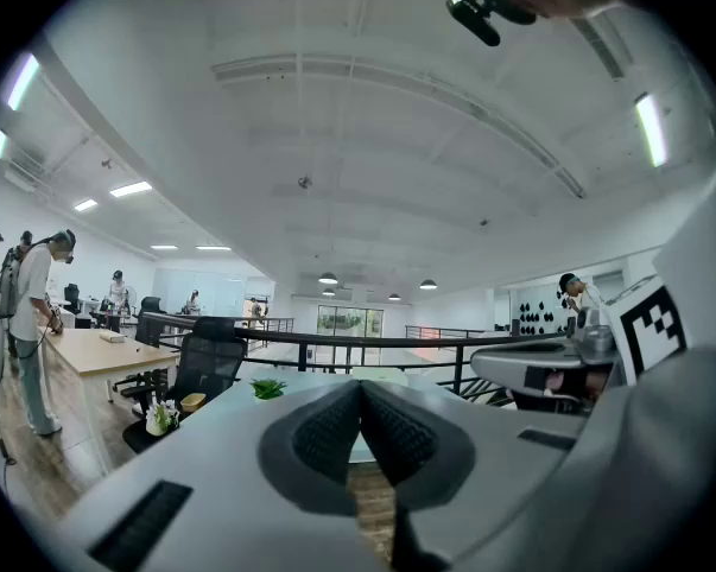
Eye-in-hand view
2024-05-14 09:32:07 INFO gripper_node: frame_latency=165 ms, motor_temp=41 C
**Question:** Could you estimate how far point (296,133) is from the camera (cm)? Tell me briefly.
**Answer:** Close to 206 cm.

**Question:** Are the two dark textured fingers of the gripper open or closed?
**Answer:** The gripper looks closed, with its fingertips meeting.

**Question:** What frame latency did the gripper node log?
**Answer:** 165 ms

**Question:** At what distance from the camera does point (435,351) appear (cm)? Tell me briefly.
**Answer:** Its depth is about 602 cm.

**Question:** Please compare point (419,265) and the plant at (268,389) and say which is nearer to the camera. Tell me briefly.
**Answer:** Closer: the plant at (268,389)

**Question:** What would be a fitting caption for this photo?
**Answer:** Gripper's fisheye view of a busy white workspace

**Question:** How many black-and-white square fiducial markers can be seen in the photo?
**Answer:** There is one, on the right-hand side.

